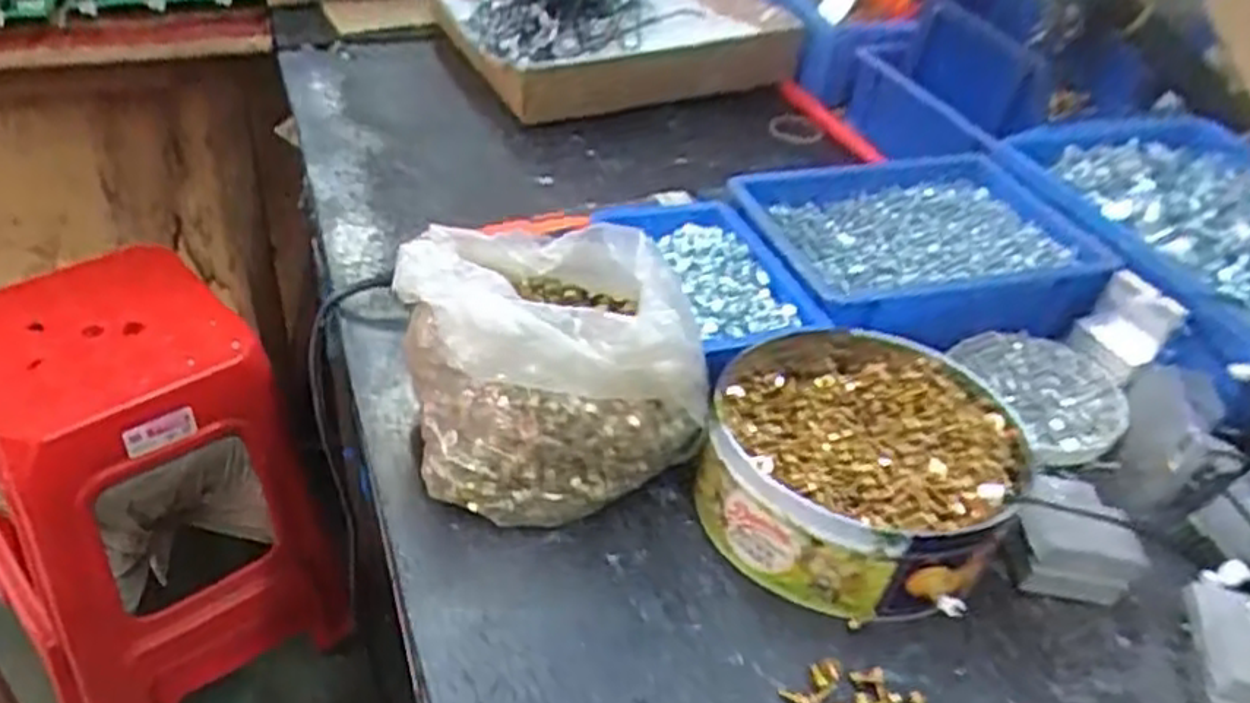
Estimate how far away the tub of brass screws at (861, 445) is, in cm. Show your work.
Edge pixels: (695, 477), (1033, 477)
True size ≈ 17.0 cm
Size in the image = 1033 − 695 = 338 px
Focal length ≈ 940 px
Depth = focal length × true size ÷ size in the image = 940 × 17.0 ÷ 338 = 47.3 cm
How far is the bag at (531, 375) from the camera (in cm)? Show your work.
Edge pixels: (408, 373), (707, 373)
True size ≈ 15.8 cm
Size in the image = 707 − 408 = 299 px
Depth = focal length × true size ÷ size in the image = 940 × 15.8 ÷ 299 = 49.7 cm
